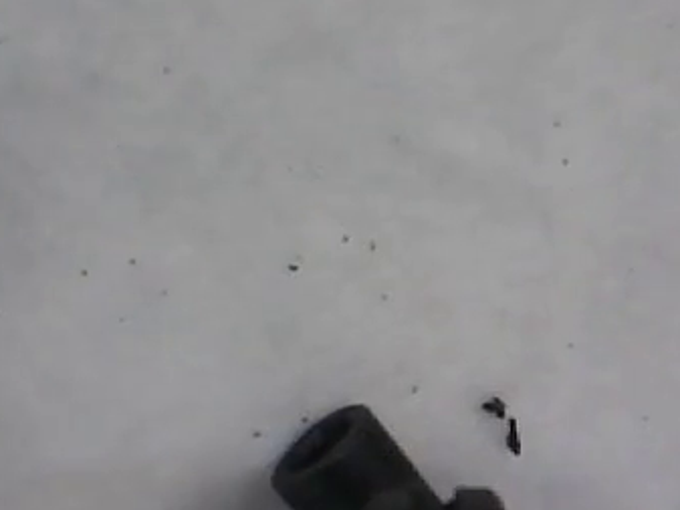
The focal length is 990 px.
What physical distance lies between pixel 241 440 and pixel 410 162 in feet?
0.17

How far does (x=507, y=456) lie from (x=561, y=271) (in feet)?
0.11

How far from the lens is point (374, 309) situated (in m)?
0.16

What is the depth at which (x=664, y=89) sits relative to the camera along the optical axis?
16.4 cm

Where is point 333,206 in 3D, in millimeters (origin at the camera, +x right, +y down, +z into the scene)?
(-1, -8, 154)

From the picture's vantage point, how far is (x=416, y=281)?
0.16 m

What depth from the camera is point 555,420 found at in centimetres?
16.6

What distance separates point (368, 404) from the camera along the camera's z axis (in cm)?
15.8

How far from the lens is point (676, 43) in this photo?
164 mm

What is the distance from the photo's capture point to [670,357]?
0.557ft

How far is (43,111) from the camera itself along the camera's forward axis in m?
0.14

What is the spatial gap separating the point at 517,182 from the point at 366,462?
0.05m

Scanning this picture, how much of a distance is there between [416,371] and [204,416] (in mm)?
34

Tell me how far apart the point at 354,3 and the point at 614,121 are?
0.05 metres

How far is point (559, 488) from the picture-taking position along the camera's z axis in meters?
0.17

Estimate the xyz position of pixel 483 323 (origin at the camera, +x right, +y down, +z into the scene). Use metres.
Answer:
(0.024, 0.011, 0.161)

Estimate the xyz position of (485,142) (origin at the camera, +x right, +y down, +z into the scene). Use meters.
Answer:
(0.024, -0.018, 0.158)

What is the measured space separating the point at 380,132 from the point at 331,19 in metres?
0.02
